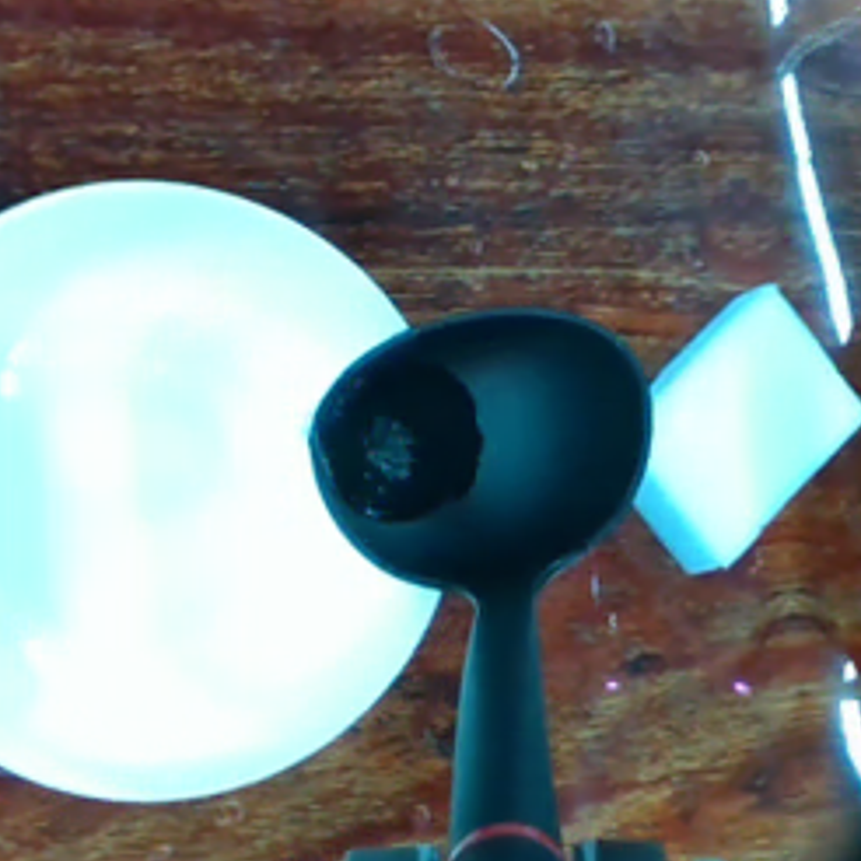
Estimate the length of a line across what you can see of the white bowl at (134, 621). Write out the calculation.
True span: about 18.0 cm
Edges: (87, 188), (164, 800)
Span in the image = sqrt((164 - 87)^2 + (800 - 188)^2) = 617 px
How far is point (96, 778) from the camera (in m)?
0.452
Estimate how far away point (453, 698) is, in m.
0.587
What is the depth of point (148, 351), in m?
0.535
